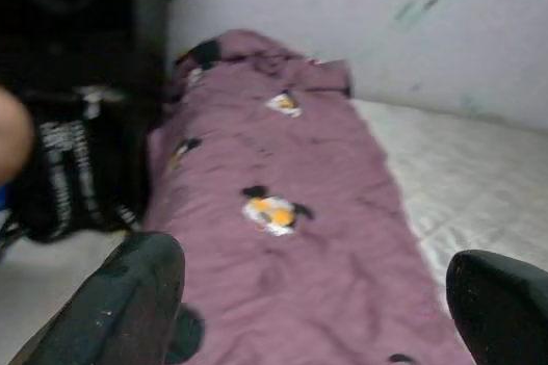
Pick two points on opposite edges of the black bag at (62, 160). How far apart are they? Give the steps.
Actual size ≈ 36.7 cm
Opposite edges: (57, 92), (68, 234)
Size in the image = √((68 - 57)² + (234 - 92)²) = 142 px
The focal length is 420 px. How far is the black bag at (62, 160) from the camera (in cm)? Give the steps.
Depth = focal length × actual size / size in the image = 420 × 36.7 / 142 = 108.5 cm
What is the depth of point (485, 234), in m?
0.83
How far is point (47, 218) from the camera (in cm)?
106.6
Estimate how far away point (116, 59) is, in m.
0.92
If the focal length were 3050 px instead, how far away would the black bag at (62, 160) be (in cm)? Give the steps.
Depth = focal length × actual size / size in the image = 3050 × 36.7 / 142 = 788.3 cm
